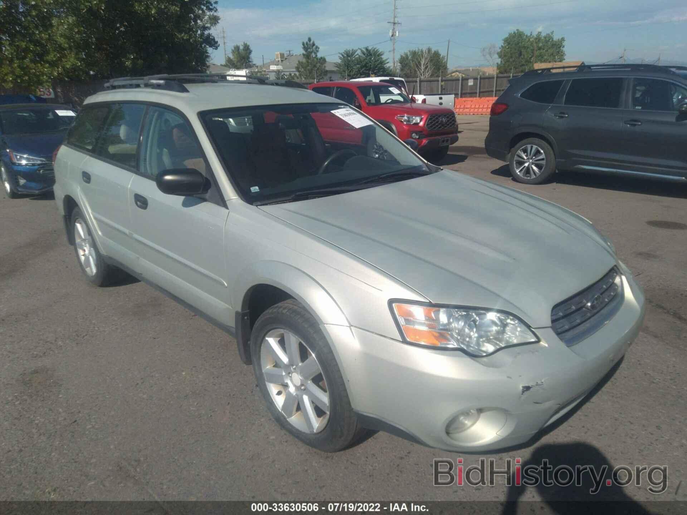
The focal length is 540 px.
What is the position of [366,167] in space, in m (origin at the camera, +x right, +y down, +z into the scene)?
(0.16, -0.64, 3.83)

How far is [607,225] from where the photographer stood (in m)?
6.74

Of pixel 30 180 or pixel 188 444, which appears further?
pixel 30 180

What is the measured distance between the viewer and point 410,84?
111 ft

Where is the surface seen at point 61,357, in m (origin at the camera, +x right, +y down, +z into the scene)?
(-2.03, 0.72, 3.91)

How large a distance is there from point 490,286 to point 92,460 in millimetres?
2189

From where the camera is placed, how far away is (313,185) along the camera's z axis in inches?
135

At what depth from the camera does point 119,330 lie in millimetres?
4297

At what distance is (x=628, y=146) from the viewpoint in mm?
8039

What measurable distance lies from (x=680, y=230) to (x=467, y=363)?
18.2 ft

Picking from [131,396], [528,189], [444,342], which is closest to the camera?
[444,342]

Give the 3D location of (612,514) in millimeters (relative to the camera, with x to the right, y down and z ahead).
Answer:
(1182, 1129, 2389)

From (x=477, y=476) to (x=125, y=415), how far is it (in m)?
2.00

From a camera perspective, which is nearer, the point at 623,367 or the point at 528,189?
the point at 623,367

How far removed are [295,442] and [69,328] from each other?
8.07 feet

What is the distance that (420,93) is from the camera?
34250mm

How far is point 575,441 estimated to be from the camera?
9.28 ft

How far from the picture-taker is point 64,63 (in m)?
19.5

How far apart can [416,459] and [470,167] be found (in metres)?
9.36

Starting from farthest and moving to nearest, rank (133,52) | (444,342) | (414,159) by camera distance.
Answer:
(133,52)
(414,159)
(444,342)

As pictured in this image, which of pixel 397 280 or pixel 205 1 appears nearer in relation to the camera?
pixel 397 280

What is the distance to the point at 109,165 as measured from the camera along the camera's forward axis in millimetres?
4320

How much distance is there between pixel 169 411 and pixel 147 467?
482mm
